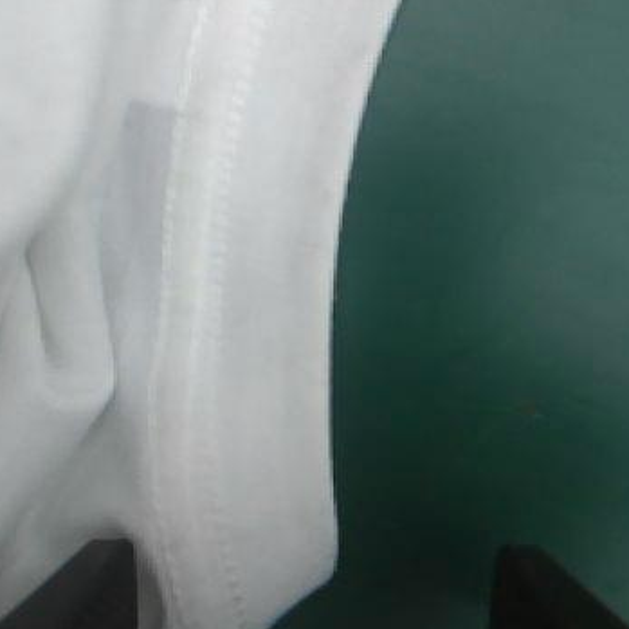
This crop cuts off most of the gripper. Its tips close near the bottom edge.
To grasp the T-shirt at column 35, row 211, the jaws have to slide left.
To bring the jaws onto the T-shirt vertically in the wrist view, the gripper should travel 2.2 inches up.
